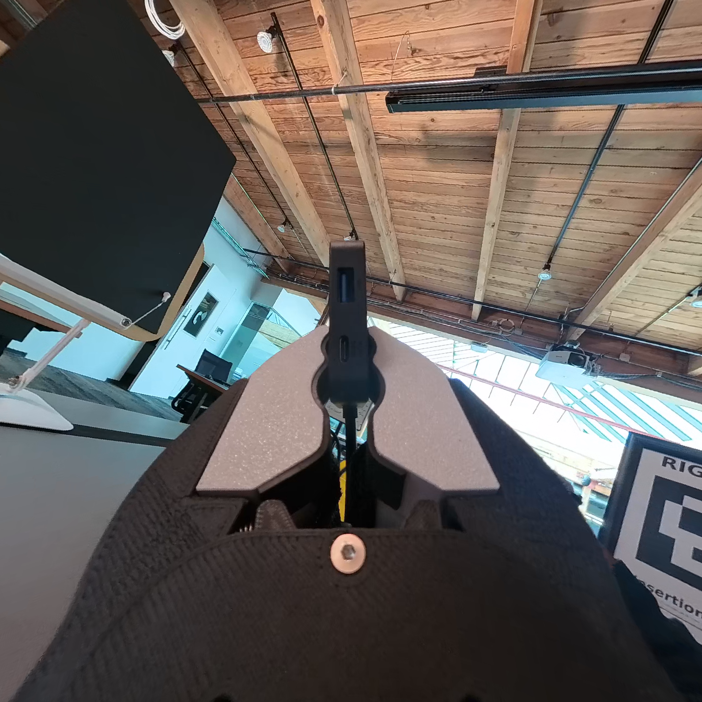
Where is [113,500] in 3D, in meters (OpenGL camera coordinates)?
(-0.236, -0.149, -0.293)

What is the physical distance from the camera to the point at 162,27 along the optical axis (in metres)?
2.278

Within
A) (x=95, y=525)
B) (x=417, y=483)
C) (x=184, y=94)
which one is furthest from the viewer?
(x=184, y=94)

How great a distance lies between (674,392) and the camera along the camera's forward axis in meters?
3.491

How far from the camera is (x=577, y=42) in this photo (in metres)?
1.736

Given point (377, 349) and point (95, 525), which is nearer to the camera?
point (377, 349)

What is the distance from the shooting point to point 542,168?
2.428 meters

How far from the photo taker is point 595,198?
2.449 metres

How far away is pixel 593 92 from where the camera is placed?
156.8 cm

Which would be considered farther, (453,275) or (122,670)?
(453,275)

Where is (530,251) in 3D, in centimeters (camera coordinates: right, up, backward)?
(196.1, 109.1, -321.4)

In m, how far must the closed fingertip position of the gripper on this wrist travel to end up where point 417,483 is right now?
0.089

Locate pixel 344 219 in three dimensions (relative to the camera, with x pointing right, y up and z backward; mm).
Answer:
(-96, 1861, -4183)

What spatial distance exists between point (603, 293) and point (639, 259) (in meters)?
0.636

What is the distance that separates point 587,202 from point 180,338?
5.589 metres

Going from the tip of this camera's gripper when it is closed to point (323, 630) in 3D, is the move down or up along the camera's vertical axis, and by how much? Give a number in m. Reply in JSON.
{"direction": "down", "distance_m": 0.049}

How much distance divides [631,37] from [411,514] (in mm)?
2832

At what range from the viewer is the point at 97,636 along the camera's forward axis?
44 mm

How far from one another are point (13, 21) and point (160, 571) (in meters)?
6.630

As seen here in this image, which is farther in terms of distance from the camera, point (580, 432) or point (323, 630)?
point (580, 432)

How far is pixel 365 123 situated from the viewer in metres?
2.647

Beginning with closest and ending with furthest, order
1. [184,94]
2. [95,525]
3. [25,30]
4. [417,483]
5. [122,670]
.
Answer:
1. [122,670]
2. [417,483]
3. [95,525]
4. [184,94]
5. [25,30]

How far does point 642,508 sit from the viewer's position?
508 mm

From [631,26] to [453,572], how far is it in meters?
2.815

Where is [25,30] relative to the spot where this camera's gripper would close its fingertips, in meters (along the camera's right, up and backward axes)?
(-3.980, 3.908, -3.453)

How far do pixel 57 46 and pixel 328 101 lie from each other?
305.1cm

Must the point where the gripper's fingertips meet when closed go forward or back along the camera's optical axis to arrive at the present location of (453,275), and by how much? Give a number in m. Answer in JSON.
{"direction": "forward", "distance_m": 4.028}
